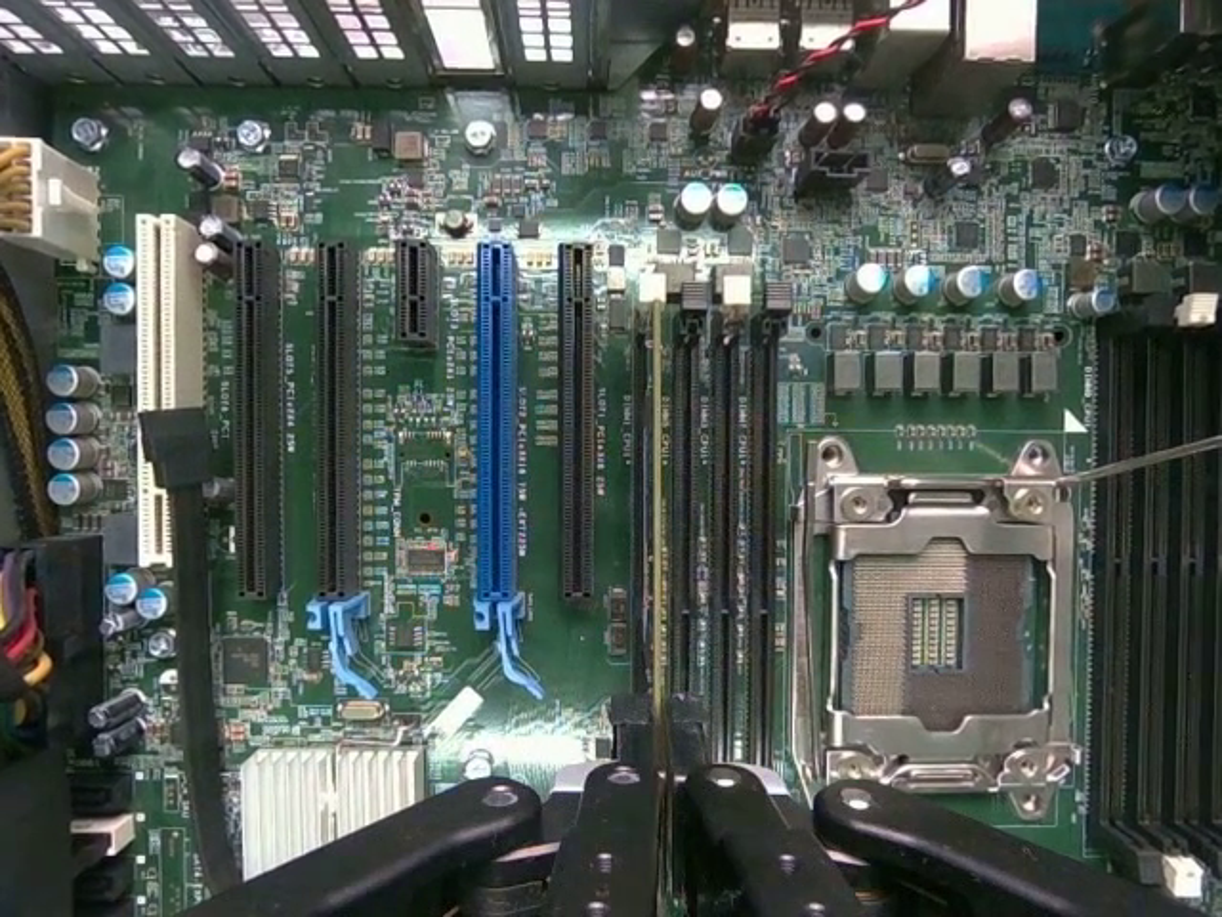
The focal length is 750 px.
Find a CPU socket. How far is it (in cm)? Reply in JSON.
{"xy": [944, 650], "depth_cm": 20.2}
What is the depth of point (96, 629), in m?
0.190
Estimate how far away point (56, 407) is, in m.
0.189
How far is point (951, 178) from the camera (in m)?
0.191
